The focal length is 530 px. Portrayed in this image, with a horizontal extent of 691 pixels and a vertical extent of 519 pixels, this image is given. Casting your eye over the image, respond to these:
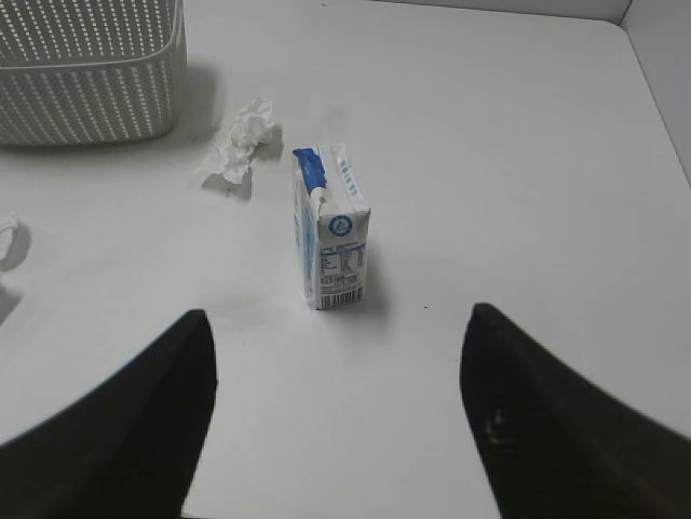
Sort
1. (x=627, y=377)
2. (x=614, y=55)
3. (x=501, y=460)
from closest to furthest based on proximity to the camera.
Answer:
(x=501, y=460)
(x=627, y=377)
(x=614, y=55)

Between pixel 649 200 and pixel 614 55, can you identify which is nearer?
pixel 649 200

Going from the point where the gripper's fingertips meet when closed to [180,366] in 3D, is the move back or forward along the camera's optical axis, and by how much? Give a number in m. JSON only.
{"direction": "back", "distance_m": 0.024}

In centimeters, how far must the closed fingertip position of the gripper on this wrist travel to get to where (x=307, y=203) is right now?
21.5

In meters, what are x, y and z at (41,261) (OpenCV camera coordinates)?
(-0.233, 0.016, 0.406)

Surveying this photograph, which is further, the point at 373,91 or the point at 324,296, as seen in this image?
the point at 373,91

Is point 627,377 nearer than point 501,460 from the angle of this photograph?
No

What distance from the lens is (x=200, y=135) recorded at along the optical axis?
497 millimetres

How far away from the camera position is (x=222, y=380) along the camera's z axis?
0.354m

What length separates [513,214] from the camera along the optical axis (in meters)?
0.451

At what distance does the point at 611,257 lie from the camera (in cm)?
42.7

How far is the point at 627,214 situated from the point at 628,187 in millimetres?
34

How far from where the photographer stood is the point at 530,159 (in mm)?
493

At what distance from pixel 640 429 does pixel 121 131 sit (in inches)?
18.67

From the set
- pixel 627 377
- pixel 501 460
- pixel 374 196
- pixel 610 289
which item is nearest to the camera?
pixel 501 460

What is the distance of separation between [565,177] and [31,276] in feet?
1.465

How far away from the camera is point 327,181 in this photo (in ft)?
1.081

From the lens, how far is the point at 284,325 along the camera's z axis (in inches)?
14.98

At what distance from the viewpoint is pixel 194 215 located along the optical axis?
0.438 m

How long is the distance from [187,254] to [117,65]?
15.0 centimetres

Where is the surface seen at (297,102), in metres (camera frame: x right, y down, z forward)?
(-0.050, -0.138, 0.531)

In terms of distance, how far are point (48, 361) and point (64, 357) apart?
0.010 meters

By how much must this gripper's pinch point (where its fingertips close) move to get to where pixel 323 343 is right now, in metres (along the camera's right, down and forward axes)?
(-0.016, 0.047, 0.252)

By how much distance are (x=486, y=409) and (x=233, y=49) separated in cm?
55.5

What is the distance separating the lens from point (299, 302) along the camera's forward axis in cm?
39.3

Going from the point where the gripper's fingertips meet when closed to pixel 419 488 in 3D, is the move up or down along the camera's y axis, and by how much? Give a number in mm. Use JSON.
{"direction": "down", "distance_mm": 122}

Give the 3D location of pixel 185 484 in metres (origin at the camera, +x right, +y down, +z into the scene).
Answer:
(-0.031, 0.046, 0.101)
